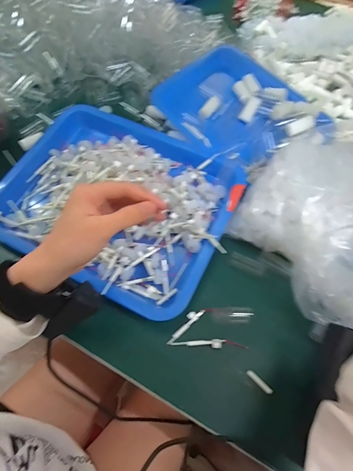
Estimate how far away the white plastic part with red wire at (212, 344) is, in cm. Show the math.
Edge pixels: (167, 344), (242, 345)
Actual span ≈ 9.1 cm
Span in pixels = √((242 - 167)² + (345 - 344)²) = 75 px
Focal length ≈ 280 px
Distance from the camera = focal length · actual span / span in pixels = 280 · 9.1 / 75 = 34.0 cm
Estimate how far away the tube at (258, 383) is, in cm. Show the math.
Edge pixels: (247, 370), (271, 394)
Actual span ≈ 3.9 cm
Span in pixels = √((271 - 247)² + (394 - 370)²) = 34 px
Distance from the camera = focal length · actual span / span in pixels = 280 · 3.9 / 34 = 32.1 cm
